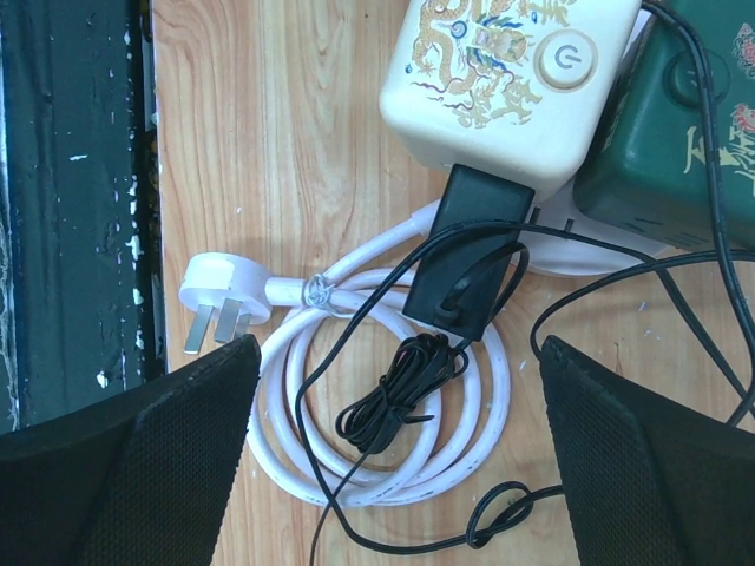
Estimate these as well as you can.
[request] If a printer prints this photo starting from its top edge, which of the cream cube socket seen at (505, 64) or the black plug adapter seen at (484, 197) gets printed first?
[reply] The cream cube socket.
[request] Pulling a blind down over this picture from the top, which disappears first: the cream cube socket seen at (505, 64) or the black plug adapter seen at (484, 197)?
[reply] The cream cube socket.
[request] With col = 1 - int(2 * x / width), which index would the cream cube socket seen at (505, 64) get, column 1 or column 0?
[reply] Column 0.
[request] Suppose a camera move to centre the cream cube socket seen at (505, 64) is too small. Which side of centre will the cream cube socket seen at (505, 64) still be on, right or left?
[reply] Right.
